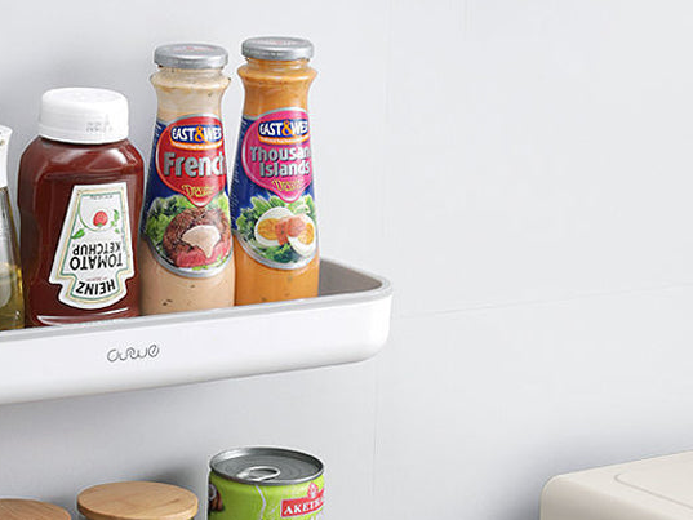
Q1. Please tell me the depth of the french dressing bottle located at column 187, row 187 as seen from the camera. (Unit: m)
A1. 1.65m

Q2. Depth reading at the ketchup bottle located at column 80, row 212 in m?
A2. 1.60m

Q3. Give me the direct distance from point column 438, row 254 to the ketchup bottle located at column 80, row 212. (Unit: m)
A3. 0.37m

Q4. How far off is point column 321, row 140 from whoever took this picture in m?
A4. 1.79m

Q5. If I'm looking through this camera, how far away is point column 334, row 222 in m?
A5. 1.82m

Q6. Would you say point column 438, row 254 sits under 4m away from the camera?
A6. yes

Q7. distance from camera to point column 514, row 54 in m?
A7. 1.86m

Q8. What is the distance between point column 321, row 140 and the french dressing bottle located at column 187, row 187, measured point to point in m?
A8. 0.18m

